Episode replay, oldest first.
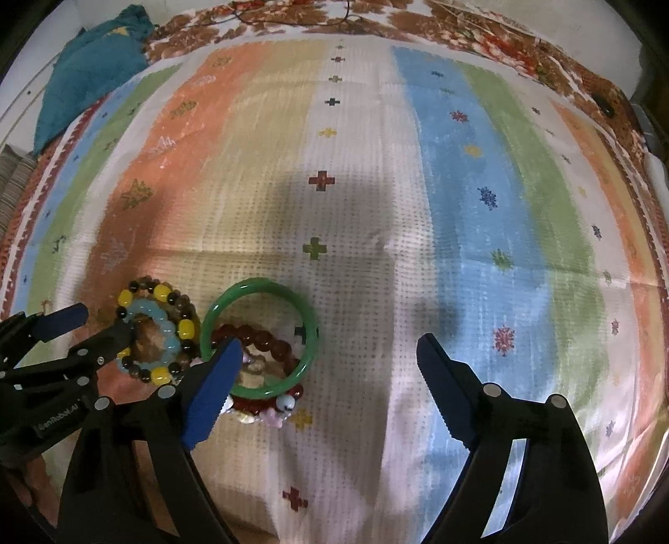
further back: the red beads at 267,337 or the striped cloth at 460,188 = The striped cloth.
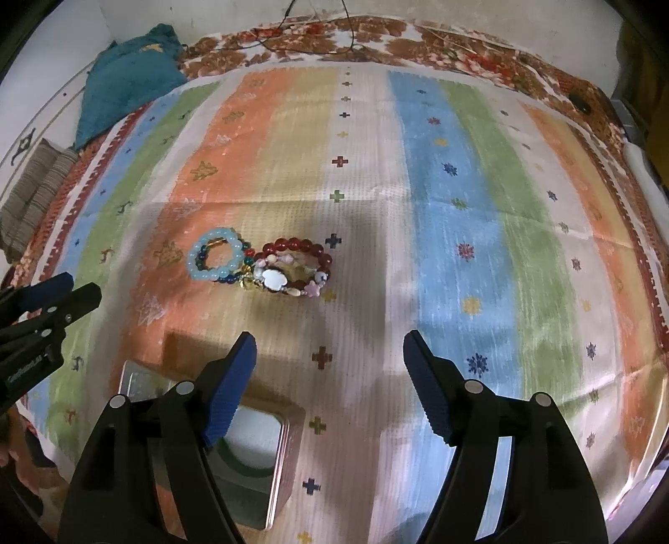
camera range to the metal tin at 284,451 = 17.1 cm.
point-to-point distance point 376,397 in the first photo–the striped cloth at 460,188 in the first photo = 17.1 cm.
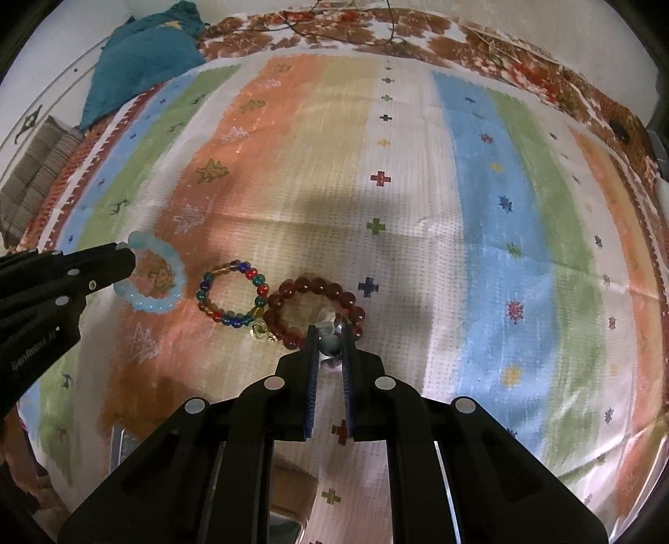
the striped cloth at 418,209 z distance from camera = 22.4 cm.
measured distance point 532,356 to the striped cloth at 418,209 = 17.3 cm.
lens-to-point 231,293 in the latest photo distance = 20.4 cm.
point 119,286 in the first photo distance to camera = 16.2 cm.
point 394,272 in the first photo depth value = 16.4 cm.
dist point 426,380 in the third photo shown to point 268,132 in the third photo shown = 31.4 cm.
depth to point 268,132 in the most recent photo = 27.8 cm.
